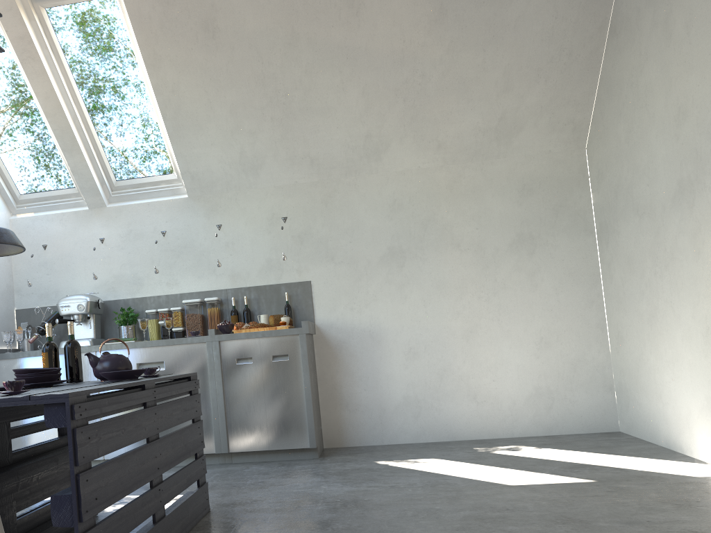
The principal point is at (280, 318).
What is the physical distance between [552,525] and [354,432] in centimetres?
262

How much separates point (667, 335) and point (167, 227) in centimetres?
404

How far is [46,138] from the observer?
17.8ft

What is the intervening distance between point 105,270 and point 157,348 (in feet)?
3.78

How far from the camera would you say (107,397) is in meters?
2.37

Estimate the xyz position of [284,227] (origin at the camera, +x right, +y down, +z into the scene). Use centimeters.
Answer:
(4, -82, 545)

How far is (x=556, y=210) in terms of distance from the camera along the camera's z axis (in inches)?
201

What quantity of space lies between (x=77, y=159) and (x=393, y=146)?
9.06ft

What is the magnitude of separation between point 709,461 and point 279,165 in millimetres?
3770

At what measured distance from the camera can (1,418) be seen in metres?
2.76

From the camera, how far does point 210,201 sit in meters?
5.56

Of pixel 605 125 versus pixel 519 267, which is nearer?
pixel 605 125

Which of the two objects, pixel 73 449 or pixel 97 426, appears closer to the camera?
pixel 73 449

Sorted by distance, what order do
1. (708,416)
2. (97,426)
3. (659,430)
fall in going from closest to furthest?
(97,426), (708,416), (659,430)

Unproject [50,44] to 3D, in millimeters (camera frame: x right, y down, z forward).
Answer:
(-1804, -2172, 4820)

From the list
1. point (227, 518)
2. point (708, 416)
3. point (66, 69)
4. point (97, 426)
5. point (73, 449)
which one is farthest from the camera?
point (66, 69)

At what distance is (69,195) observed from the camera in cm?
581

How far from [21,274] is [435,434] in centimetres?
409

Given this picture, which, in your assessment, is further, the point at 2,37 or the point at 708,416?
the point at 2,37

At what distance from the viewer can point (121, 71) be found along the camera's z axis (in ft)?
16.3

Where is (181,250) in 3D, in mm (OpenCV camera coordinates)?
(-903, -627, 5584)

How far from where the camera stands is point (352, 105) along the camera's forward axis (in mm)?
4915

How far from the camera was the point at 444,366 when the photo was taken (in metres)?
5.19
